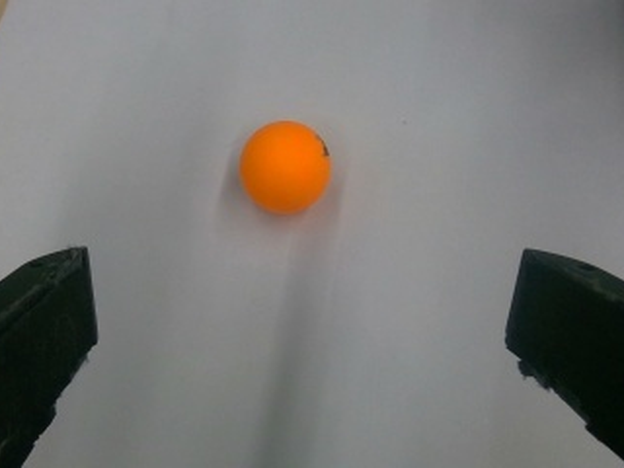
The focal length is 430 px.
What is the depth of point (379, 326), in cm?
19.0
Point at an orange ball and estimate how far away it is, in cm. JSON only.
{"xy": [285, 158], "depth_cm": 17.5}
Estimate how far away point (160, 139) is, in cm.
23.2
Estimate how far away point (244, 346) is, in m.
0.195
